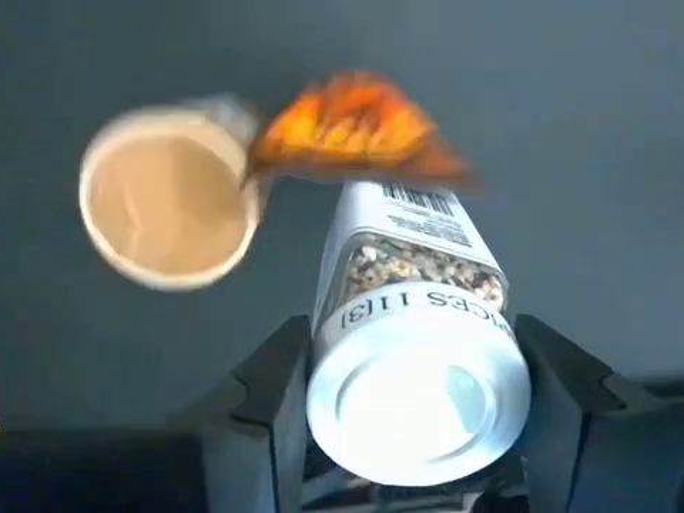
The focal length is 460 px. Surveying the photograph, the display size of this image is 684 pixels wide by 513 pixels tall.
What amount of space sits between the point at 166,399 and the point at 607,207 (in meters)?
0.305

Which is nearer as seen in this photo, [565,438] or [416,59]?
[565,438]

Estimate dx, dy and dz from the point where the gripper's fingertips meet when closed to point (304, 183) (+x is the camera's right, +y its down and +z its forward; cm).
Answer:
(-3.3, -6.0, 15.0)

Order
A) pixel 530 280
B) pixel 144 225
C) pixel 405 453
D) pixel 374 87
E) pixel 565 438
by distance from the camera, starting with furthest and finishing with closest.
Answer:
pixel 530 280
pixel 374 87
pixel 144 225
pixel 405 453
pixel 565 438

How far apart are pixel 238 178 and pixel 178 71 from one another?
12.5 cm

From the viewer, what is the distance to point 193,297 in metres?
0.278

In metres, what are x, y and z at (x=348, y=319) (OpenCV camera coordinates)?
(0.001, 0.011, 0.080)

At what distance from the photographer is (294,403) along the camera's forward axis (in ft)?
0.219

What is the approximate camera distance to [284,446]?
0.197ft

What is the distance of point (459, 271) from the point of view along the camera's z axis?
0.094m

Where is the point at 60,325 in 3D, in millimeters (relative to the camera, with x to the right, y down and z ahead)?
(-170, 42, 280)

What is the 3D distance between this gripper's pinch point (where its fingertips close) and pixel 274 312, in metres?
0.185

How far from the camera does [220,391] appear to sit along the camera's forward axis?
70 millimetres

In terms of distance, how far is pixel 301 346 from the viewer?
87 millimetres

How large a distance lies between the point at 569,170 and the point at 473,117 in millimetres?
67

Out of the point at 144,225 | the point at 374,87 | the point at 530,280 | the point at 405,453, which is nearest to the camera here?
the point at 405,453

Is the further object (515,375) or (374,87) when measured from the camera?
(374,87)

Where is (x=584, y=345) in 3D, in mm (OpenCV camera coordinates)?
(166, 61, 310)

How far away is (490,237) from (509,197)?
0.086ft

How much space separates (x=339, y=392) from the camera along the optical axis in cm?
7.9

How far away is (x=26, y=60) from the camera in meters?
0.229

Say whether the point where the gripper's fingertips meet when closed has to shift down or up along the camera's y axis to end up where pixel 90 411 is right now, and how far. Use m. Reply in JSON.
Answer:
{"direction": "down", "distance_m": 0.082}

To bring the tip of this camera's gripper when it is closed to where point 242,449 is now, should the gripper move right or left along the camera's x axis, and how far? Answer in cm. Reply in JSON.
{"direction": "left", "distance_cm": 2.3}

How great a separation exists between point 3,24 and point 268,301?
191 millimetres

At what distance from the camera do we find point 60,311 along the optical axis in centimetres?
27.7

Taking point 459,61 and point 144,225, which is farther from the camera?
point 459,61

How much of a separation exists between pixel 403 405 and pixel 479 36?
0.221 m
